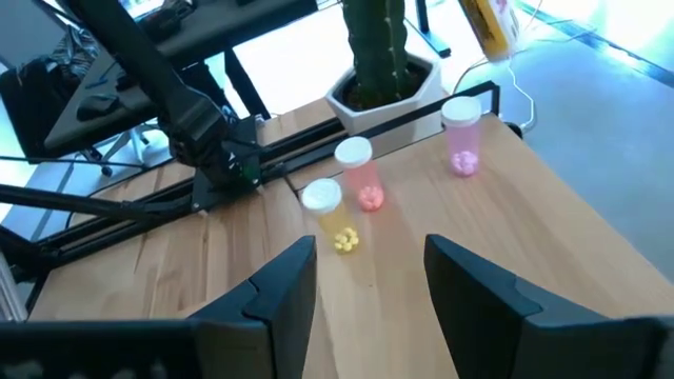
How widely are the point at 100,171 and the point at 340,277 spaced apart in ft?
9.311

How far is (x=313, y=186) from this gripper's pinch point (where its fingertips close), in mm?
129

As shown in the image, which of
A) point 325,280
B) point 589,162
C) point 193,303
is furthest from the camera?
point 589,162

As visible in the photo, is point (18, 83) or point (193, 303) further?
point (18, 83)

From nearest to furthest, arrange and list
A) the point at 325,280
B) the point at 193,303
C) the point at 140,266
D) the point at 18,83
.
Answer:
the point at 325,280 → the point at 193,303 → the point at 140,266 → the point at 18,83

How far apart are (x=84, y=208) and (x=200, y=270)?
0.715ft

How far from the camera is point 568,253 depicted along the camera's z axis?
21.6cm

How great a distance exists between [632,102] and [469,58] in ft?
2.852

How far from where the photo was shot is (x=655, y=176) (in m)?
1.285

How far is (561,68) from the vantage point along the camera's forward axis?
71.19 inches

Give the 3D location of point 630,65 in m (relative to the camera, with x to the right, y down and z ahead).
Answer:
(1.419, -0.612, 1.679)

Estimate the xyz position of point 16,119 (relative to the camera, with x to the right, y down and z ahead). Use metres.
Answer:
(-1.725, -0.366, 1.783)

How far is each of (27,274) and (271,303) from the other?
74.0 cm

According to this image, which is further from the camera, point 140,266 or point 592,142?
point 592,142

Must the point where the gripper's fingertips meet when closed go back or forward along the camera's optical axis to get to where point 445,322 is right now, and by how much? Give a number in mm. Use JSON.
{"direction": "back", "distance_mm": 19}

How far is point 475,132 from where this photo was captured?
0.246 m

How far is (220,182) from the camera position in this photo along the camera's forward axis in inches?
22.08

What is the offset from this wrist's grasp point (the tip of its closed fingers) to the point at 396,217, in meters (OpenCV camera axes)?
(0.031, 0.004, 0.163)

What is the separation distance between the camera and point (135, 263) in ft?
1.790

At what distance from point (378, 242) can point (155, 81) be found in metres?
0.368

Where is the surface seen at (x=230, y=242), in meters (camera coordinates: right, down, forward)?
(-0.171, 0.080, 0.513)

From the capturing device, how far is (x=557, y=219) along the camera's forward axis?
23.2 centimetres

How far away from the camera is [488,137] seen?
299 millimetres

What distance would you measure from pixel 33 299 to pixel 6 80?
1.861 m

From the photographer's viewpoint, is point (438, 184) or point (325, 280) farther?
point (438, 184)

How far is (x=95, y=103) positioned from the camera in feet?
2.674

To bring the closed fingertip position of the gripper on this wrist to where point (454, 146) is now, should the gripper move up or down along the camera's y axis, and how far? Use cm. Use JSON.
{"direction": "up", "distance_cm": 5.1}
